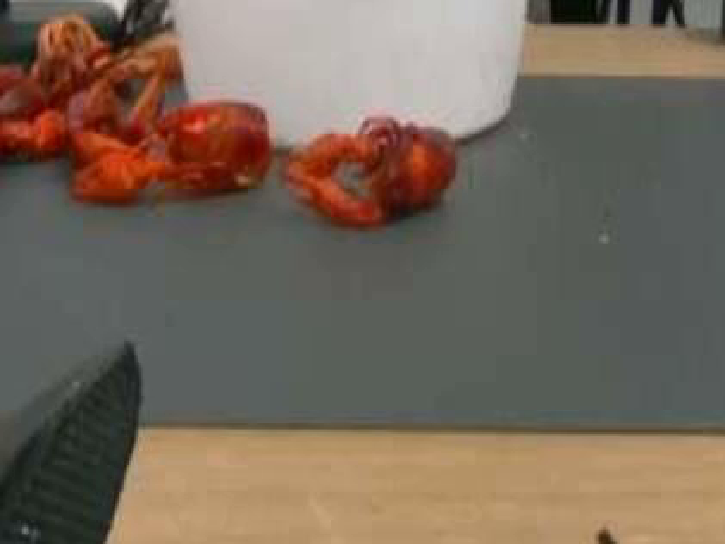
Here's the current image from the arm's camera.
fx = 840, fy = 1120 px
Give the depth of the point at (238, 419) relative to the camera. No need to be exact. 22 centimeters
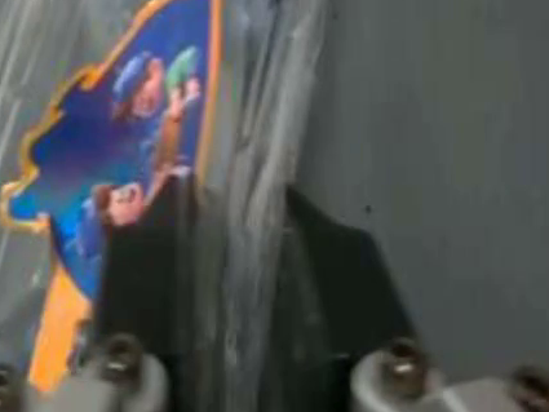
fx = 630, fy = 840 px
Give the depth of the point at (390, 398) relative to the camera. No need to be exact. 9 centimeters
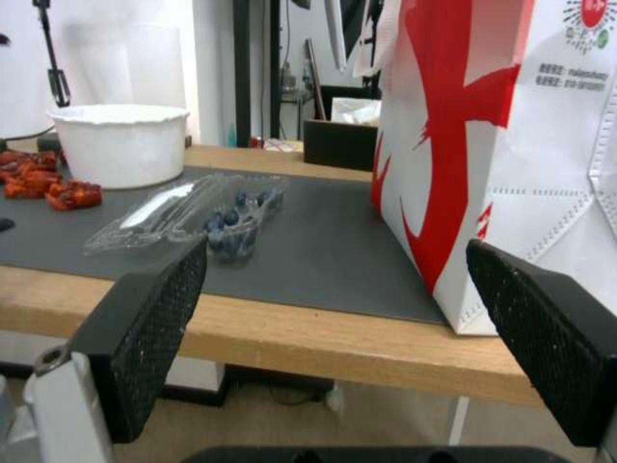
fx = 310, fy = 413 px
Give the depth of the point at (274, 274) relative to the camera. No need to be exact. 33 centimeters
